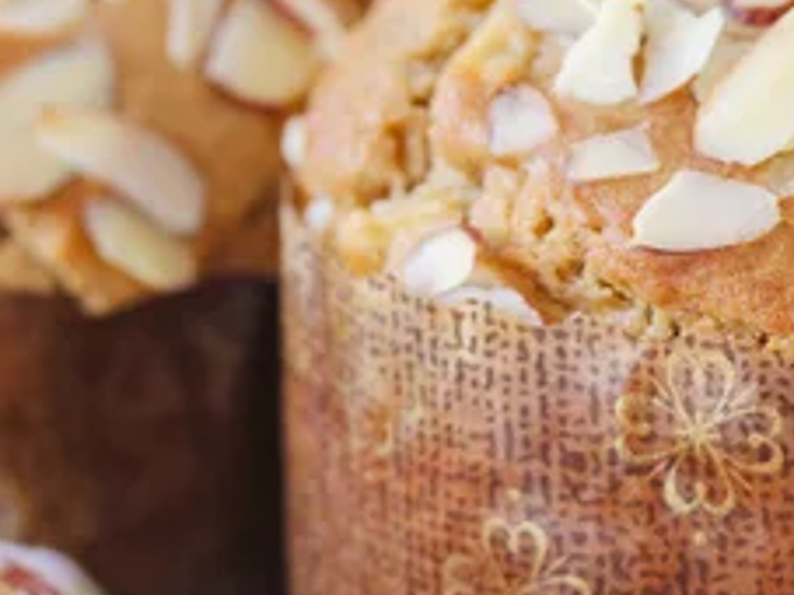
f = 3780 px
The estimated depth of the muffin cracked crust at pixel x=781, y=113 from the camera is 27.1 cm.
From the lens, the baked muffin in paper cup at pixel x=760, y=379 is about 27.0 cm away.
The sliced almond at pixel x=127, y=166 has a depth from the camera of 30.8 cm.
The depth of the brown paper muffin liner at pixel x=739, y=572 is 27.5 cm.
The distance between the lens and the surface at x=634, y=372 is 27.1 cm.
